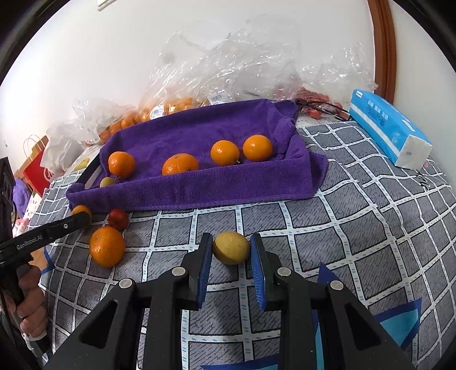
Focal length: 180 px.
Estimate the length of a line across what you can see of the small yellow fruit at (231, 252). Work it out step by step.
True span ≈ 2.3 cm
Edge pixels: (231, 231), (231, 265)
Span in pixels = 265 - 231 = 34 px
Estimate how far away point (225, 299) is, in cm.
10.5
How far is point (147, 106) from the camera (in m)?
0.400
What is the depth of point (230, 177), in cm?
15.6
